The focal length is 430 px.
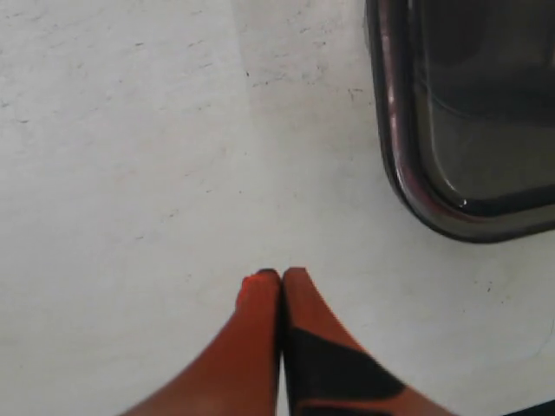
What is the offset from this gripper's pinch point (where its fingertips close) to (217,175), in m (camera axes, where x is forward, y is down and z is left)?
(0.088, -0.038, 0.030)

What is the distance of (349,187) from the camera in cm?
22.3

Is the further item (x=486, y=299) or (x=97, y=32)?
(x=486, y=299)

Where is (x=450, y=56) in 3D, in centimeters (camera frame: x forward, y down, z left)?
(20.7, -6.4, -8.4)

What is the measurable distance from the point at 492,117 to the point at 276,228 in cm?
12.4

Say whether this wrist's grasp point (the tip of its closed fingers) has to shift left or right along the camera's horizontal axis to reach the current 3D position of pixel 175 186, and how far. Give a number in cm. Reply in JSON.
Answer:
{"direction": "left", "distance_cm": 5.0}

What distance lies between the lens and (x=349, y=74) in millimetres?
207

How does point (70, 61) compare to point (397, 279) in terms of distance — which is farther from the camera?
point (397, 279)

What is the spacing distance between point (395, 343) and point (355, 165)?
0.114 metres

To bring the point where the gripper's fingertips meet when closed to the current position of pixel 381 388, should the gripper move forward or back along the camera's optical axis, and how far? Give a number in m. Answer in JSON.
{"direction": "back", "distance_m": 0.055}

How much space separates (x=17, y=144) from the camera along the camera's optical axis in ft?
0.613

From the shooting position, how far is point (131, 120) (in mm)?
193

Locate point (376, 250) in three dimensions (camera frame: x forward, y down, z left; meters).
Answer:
(0.236, 0.034, -0.055)

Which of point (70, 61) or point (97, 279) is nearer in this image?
point (70, 61)

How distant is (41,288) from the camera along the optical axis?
0.675 ft

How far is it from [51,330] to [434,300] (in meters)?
0.207

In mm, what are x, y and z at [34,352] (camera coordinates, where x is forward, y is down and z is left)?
(214, 81, 120)

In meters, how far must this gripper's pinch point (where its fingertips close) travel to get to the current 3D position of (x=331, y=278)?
0.121

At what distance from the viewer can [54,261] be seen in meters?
0.203

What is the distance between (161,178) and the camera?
0.203 meters

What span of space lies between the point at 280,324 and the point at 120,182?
0.425 feet

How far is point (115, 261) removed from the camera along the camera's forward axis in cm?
20.9

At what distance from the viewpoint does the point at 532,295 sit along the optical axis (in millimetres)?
266

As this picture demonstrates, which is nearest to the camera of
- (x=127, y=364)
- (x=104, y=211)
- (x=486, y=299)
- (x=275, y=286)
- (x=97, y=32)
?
(x=275, y=286)

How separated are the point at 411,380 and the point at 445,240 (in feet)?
0.305

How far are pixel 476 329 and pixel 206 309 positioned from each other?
0.166m

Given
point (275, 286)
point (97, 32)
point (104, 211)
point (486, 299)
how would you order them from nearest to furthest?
point (275, 286)
point (97, 32)
point (104, 211)
point (486, 299)
